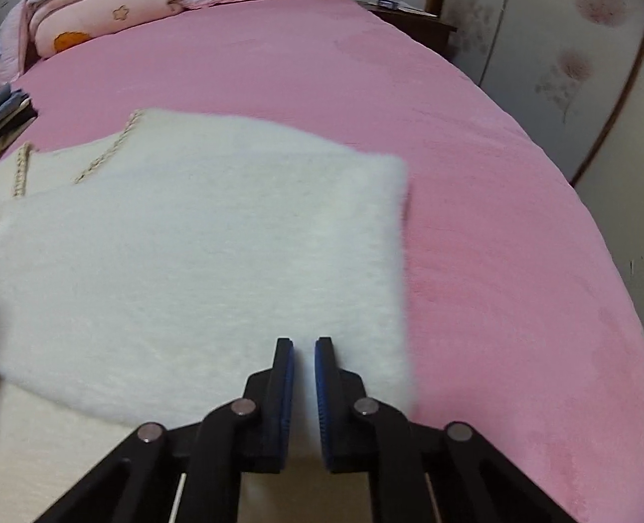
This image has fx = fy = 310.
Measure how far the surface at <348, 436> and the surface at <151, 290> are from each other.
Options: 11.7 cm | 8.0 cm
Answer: 11.7 cm
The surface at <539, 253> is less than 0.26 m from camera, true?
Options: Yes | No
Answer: Yes
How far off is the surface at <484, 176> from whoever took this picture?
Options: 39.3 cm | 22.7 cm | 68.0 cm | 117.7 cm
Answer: 22.7 cm
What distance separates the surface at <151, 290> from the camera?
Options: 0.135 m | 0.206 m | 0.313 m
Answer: 0.135 m
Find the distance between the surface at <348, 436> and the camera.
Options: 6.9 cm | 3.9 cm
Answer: 6.9 cm
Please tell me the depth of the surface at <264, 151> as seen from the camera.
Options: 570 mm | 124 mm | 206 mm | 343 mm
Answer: 206 mm
